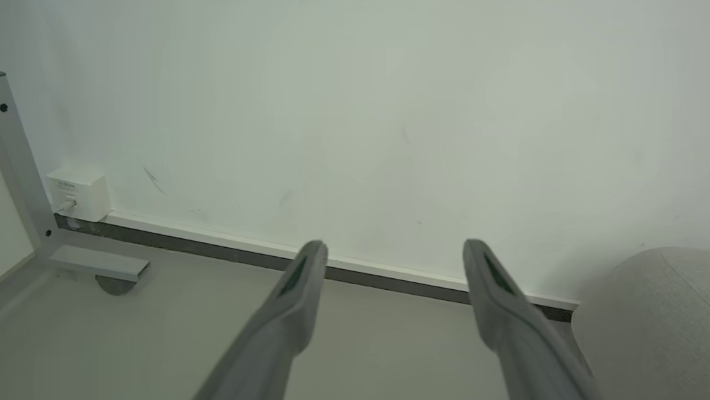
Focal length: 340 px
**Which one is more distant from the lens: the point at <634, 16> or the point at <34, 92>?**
The point at <34, 92>.

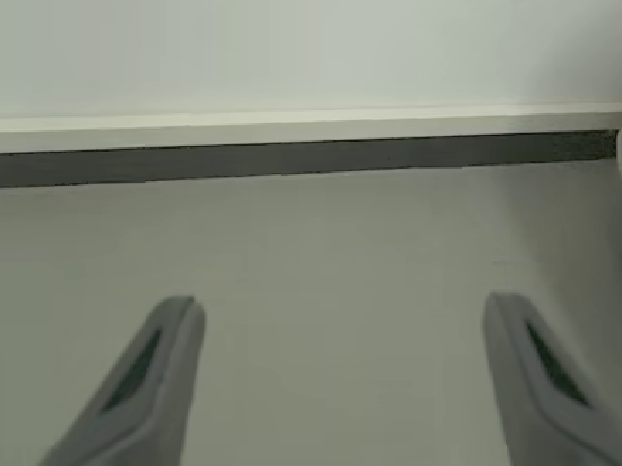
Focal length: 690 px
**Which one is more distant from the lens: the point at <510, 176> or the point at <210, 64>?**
The point at <510, 176>.

